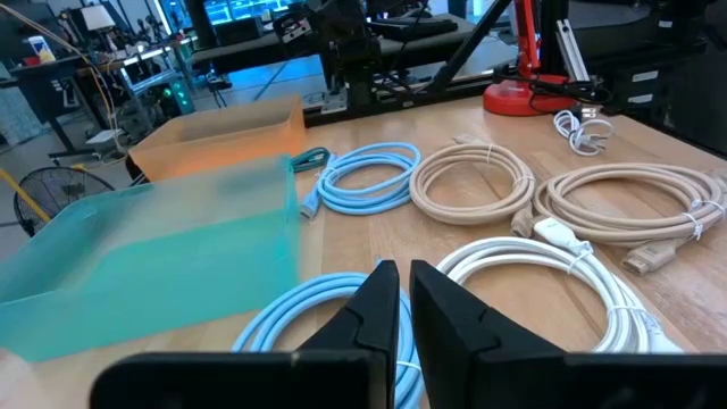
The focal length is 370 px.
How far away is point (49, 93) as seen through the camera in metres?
3.456

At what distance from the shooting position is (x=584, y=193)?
1.195ft

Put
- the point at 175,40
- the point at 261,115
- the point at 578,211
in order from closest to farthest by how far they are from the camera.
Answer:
the point at 578,211 < the point at 261,115 < the point at 175,40

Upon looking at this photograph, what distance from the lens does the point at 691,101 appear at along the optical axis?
801 millimetres

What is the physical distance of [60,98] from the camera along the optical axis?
3.541 m

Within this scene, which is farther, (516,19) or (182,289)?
(516,19)

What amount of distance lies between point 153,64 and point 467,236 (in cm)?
430.1

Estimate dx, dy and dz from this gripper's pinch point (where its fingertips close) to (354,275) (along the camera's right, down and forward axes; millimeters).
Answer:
(-19, 34, 185)

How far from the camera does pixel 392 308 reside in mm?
75

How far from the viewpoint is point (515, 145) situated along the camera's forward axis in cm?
48.6

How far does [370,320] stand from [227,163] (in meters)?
0.573

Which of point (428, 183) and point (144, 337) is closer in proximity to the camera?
point (144, 337)

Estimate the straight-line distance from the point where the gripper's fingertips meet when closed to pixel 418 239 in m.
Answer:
0.243

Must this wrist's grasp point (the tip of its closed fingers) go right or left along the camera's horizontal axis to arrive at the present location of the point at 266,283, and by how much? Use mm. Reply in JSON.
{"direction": "left", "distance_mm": 91}

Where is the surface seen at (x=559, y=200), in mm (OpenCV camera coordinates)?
(178, -7, 337)

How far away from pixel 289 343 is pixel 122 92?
4098 mm

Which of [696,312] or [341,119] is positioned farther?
[341,119]

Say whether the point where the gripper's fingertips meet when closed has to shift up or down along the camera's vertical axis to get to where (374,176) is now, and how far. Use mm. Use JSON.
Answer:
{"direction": "up", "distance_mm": 61}

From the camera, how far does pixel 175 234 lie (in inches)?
17.03

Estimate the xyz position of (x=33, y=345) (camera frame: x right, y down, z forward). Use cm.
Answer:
(-26.5, 10.9, 29.0)

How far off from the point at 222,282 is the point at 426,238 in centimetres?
18.3

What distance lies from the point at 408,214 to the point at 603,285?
188 millimetres

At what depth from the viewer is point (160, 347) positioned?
29.0 centimetres

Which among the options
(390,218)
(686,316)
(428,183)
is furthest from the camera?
(428,183)

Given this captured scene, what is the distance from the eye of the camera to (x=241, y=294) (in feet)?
0.981

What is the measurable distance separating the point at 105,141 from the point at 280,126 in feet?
11.849

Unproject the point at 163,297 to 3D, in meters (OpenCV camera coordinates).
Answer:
(-0.159, 0.069, 0.285)
